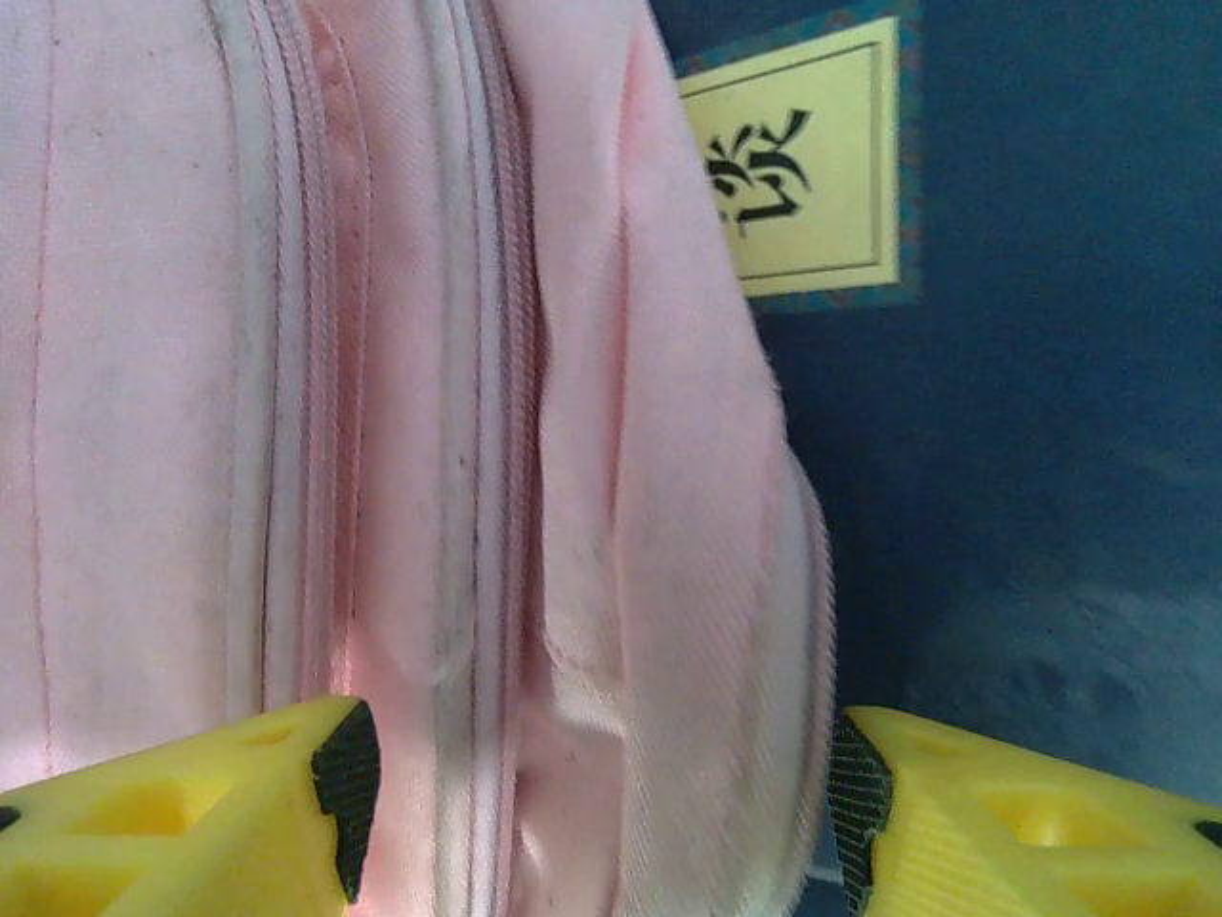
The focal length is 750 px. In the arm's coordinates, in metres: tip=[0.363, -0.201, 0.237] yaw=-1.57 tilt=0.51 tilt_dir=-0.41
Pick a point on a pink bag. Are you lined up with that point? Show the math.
Pink bag: at (382, 383)
Spot straight below the gripper: (604, 739)
Offset right in the picture: about -0.028 m
Offset up in the picture: about 0.045 m
Picture right, in the arm's axes = (cos(yaw), sin(yaw)) = (cos(-1.57), sin(-1.57)) = (0.001, -1.000)
Picture up, in the arm's axes = (-sin(yaw), cos(yaw)) = (1.000, 0.001)
Move = offset right * picture right + offset up * picture up = -0.028 * (0.001, -1.000) + 0.045 * (1.000, 0.001) = (0.045, 0.028) m
Goal = tip + move = (0.363, -0.201) + (0.045, 0.028) = (0.408, -0.173) m
Length of the move = sqrt(0.045^2 + 0.028^2) = 0.053 m
Lined up (within 0.02 m)? 0.053 >= 0.02, so no
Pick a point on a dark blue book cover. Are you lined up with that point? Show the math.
Dark blue book cover: at (993, 478)
Spot straight below the gripper: (604, 739)
Offset right in the picture: about 0.048 m
Offset up in the picture: about 0.033 m
Picture right, in the arm's axes = (cos(yaw), sin(yaw)) = (cos(-1.57), sin(-1.57)) = (0.001, -1.000)
Picture up, in the arm's axes = (-sin(yaw), cos(yaw)) = (1.000, 0.001)
Move = offset right * picture right + offset up * picture up = 0.048 * (0.001, -1.000) + 0.033 * (1.000, 0.001) = (0.033, -0.048) m
Goal = tip + move = (0.363, -0.201) + (0.033, -0.048) = (0.396, -0.249) m
Length of the move = sqrt(0.033^2 + (-0.048)^2) = 0.058 m
Lined up (within 0.02 m)? 0.058 >= 0.02, so no
